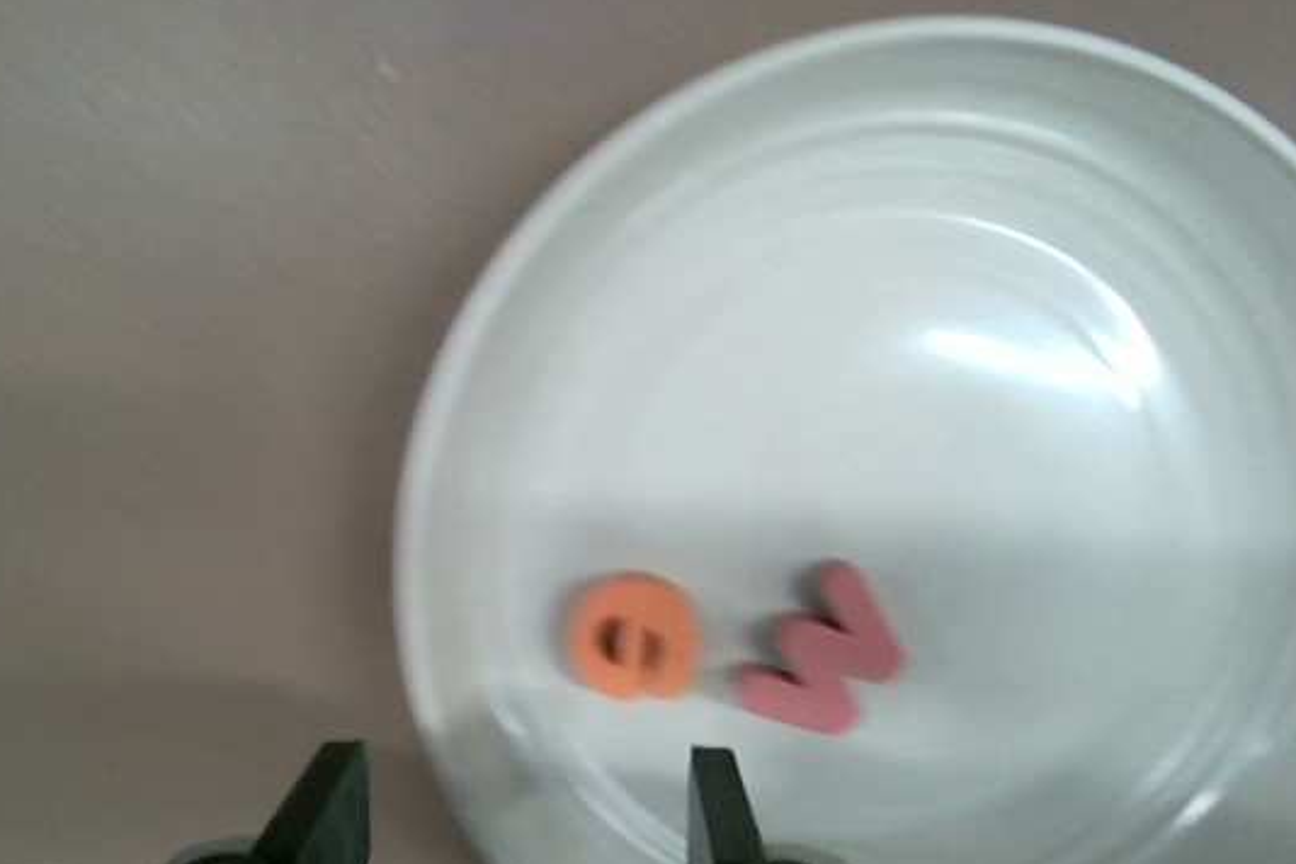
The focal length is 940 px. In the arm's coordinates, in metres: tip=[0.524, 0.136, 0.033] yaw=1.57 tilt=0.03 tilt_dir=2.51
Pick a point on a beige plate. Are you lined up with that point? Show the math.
Beige plate: pixel (1073, 188)
Going straight down, the gripper lands at: (535, 744)
Error right in the picture ≈ 0.105 m
Error up in the picture ≈ 0.107 m
Picture right, in the arm's axes = (cos(yaw), sin(yaw)) = (cos(1.57), sin(1.57)) = (0.001, 1.000)
Picture up, in the arm's axes = (-sin(yaw), cos(yaw)) = (-1.000, 0.001)
Move = error right × picture right + error up × picture up = 0.105 × (0.001, 1.000) + 0.107 × (-1.000, 0.001) = (-0.107, 0.105) m
New position = tip + move = (0.524, 0.136) + (-0.107, 0.105) = (0.417, 0.241) m
Distance to move = √((-0.107)² + 0.105²) = 0.150 m
Lined up (within 0.02 m)? 0.150 ≥ 0.02, so no
